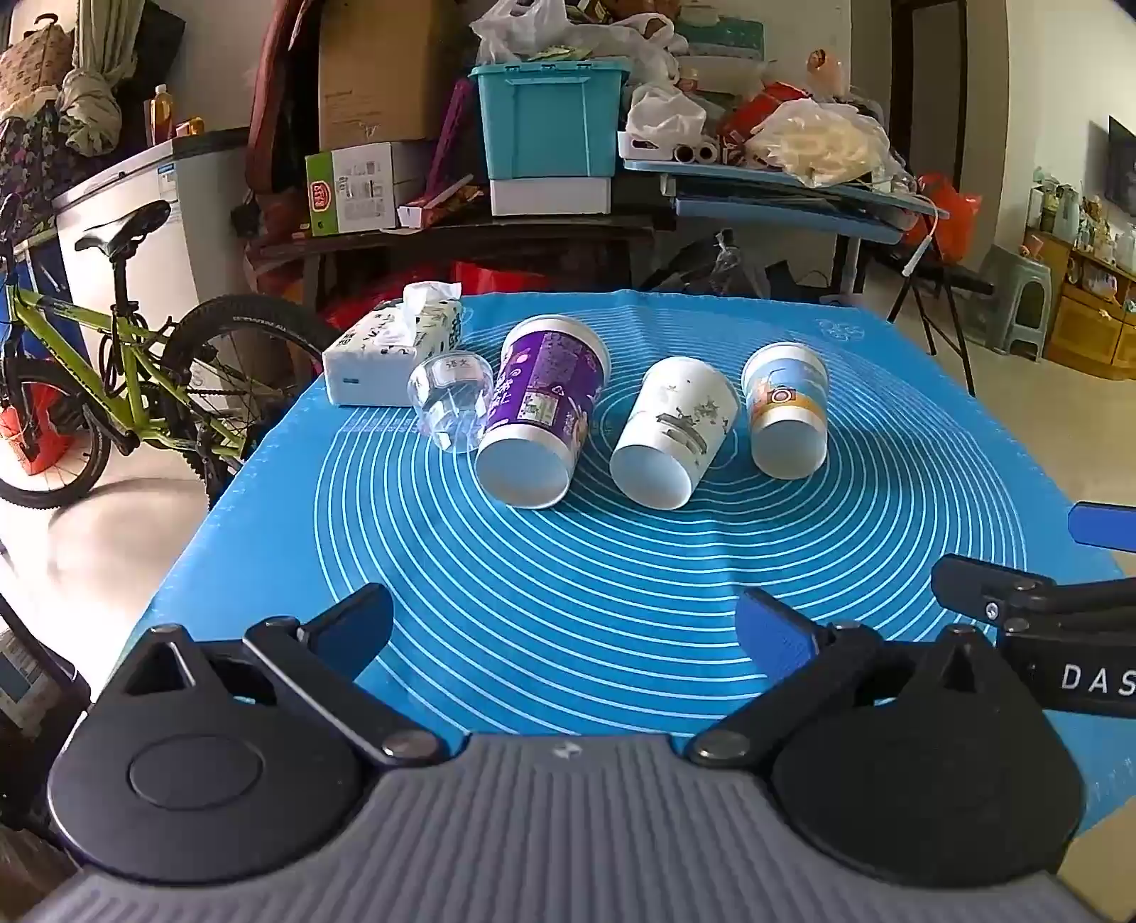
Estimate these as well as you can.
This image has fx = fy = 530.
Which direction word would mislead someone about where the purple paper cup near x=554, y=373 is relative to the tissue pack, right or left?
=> left
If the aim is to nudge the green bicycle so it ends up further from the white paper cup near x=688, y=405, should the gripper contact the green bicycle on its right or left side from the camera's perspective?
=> right
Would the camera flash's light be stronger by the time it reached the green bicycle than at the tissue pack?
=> no
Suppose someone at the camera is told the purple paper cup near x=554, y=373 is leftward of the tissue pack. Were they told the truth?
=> no
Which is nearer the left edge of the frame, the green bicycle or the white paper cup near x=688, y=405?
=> the green bicycle
